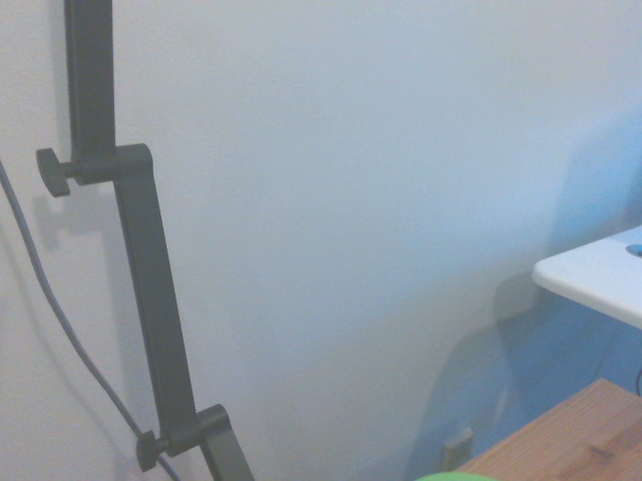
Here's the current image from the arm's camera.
Input: Find a wooden table and give the pixel. It may not be in the frame, in which case answer "n/a".
Output: 573,430
Input: Tell me if the surface at 368,327 is nearer to the camera than 620 millimeters. Reply YES or NO.
Output: NO.
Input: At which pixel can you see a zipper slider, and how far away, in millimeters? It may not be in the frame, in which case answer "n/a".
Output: n/a
